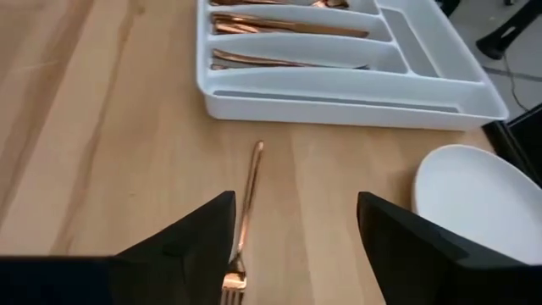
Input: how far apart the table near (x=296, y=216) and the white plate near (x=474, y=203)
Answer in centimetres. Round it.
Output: Around 21 centimetres
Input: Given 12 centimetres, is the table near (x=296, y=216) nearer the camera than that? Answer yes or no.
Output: No
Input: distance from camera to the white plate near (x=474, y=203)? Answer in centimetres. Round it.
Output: Around 31 centimetres
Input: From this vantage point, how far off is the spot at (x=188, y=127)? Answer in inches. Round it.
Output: Around 11 inches
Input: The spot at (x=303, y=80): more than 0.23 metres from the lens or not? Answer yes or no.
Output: Yes
